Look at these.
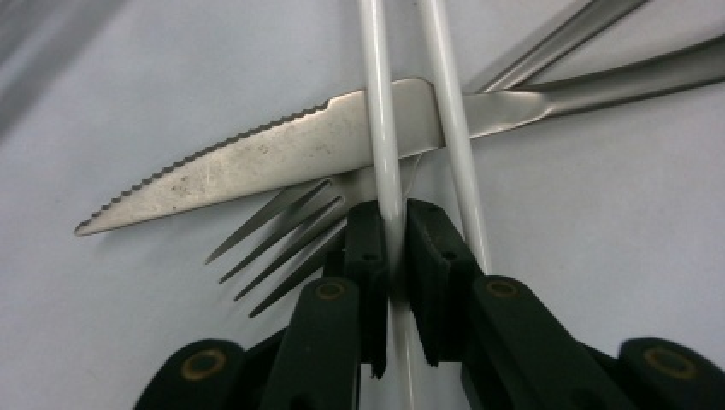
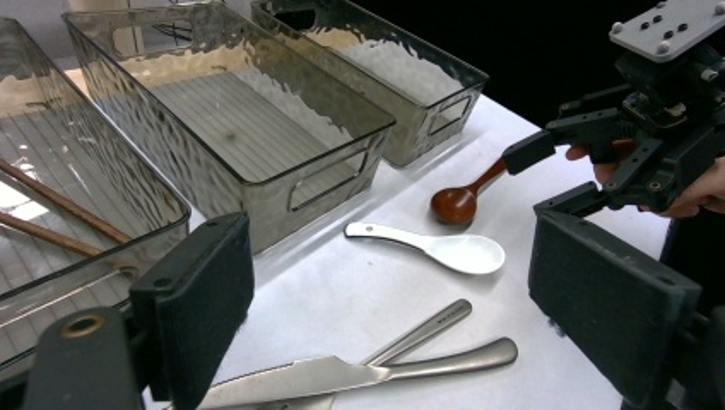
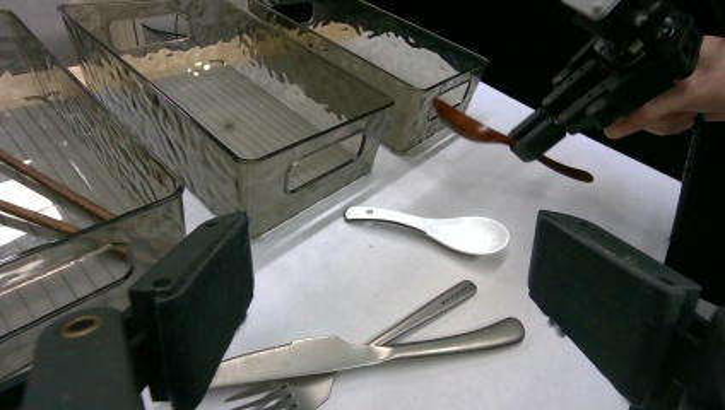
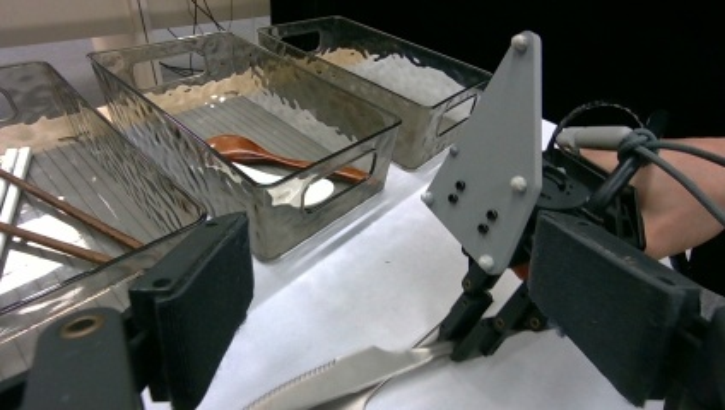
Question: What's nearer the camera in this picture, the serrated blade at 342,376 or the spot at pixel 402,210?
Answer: serrated blade at 342,376

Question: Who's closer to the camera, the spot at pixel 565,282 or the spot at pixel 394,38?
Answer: spot at pixel 565,282

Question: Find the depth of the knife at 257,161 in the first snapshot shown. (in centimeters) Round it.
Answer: 10

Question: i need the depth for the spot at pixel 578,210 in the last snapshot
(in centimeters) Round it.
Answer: 15

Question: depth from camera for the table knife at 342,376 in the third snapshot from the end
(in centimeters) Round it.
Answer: 22

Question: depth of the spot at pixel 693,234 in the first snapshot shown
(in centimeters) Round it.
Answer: 12

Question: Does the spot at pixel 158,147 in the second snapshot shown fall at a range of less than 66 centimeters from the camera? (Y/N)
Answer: Y

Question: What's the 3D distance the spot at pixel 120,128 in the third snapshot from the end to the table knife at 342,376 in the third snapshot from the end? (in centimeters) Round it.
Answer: 29

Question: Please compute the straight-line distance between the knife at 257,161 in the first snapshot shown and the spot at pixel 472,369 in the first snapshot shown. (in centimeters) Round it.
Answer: 7

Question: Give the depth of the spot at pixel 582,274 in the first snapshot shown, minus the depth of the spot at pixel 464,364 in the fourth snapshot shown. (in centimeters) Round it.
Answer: -12

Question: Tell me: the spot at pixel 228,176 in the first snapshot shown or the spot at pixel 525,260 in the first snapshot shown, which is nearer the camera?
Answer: spot at pixel 228,176 in the first snapshot shown

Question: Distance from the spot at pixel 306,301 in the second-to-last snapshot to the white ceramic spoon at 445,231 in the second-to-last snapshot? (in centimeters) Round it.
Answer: 13

